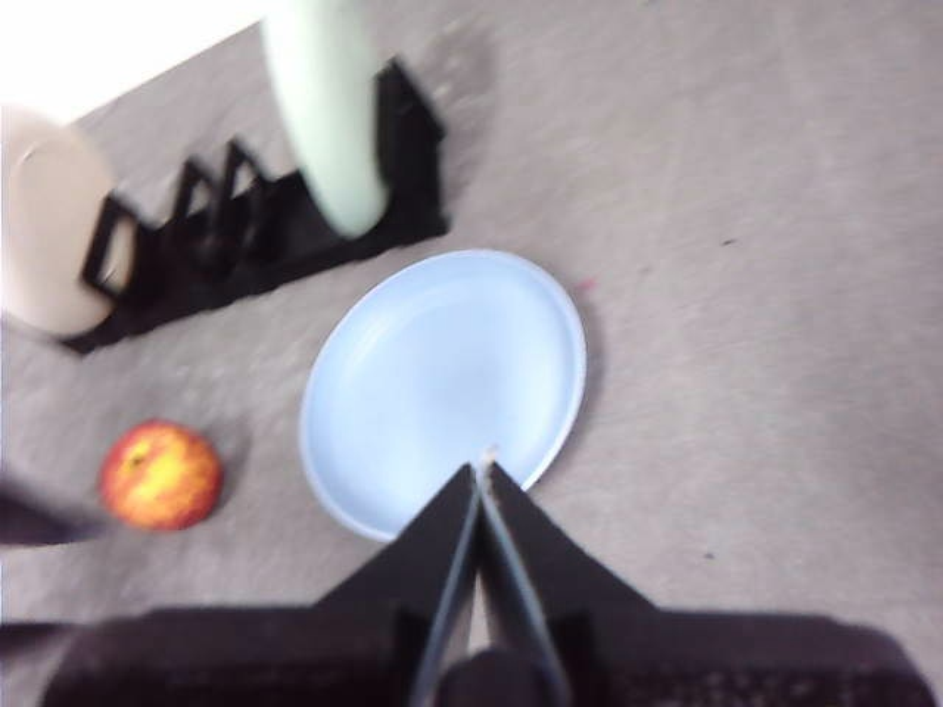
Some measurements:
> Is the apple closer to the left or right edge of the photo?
left
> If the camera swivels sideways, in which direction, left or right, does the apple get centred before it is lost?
left
